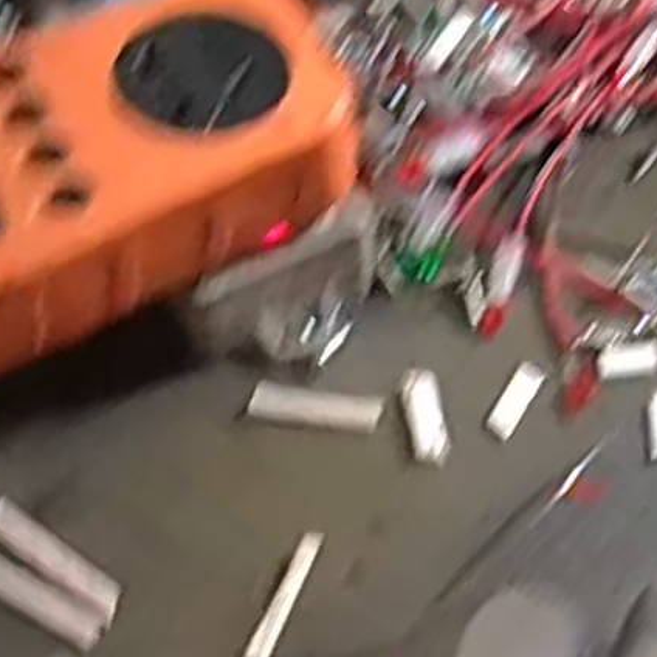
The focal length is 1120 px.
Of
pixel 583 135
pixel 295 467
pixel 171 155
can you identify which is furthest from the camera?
pixel 583 135

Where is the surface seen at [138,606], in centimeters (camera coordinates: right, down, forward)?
(-4.6, 6.7, 26.6)

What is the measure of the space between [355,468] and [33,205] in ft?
0.33

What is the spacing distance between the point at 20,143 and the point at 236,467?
0.09 metres

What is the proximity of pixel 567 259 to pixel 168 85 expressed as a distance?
0.12 meters

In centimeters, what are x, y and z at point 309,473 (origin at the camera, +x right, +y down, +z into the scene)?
(-0.5, 3.7, 28.5)

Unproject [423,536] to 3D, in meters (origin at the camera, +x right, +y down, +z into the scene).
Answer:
(0.024, 0.052, 0.273)

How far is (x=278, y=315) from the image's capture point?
30.4 centimetres

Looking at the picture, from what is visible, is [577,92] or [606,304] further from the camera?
[577,92]

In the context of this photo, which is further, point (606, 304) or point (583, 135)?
point (583, 135)

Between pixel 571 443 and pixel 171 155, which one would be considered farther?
pixel 571 443

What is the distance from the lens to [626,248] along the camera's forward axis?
323mm

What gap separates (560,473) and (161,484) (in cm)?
10.2

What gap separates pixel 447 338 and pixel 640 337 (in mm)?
53

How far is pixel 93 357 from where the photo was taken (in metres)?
0.30

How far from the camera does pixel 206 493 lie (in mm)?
282

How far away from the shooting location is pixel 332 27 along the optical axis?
1.216ft

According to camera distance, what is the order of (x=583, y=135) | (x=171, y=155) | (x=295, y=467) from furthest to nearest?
(x=583, y=135) → (x=295, y=467) → (x=171, y=155)

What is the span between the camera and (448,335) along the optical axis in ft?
1.01

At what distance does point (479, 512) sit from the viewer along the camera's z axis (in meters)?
0.28

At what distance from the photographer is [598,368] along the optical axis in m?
0.30

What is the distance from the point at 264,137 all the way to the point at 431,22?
0.13 metres

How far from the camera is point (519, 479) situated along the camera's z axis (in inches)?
11.19
